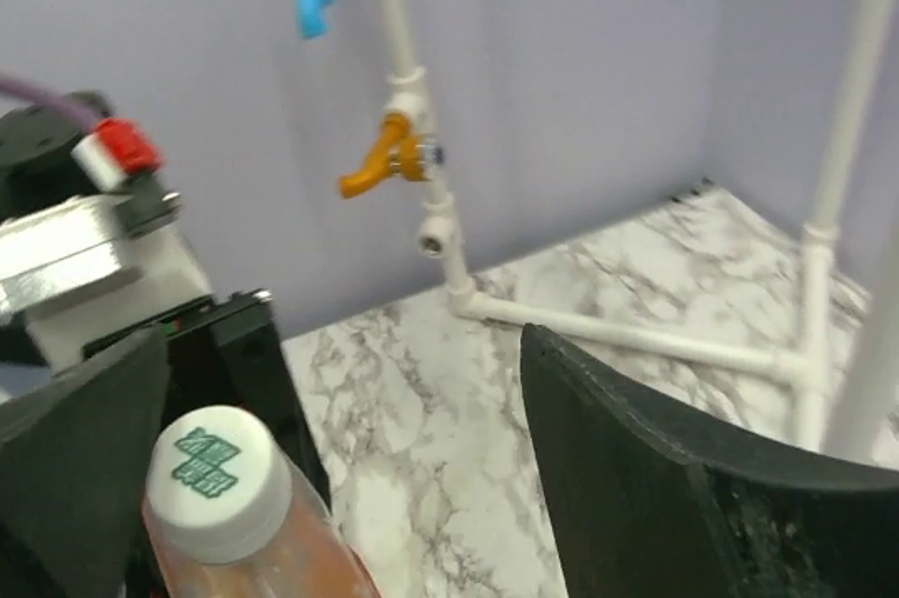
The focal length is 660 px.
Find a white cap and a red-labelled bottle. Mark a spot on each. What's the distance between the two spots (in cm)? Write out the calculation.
White cap: pixel (219, 480), depth ≈ 14.6 cm
Red-labelled bottle: pixel (262, 577), depth ≈ 15.8 cm
Difference across the image ≈ 2.9 cm
Depth difference = 15.8 − 14.6 = 1.2 cm
Straight-line distance = √(difference across the image² + depth difference²) = √(2.9² + 1.2²) = 3.1 cm
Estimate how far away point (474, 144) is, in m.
0.792
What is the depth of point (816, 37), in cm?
65.4
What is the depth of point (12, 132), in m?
0.268
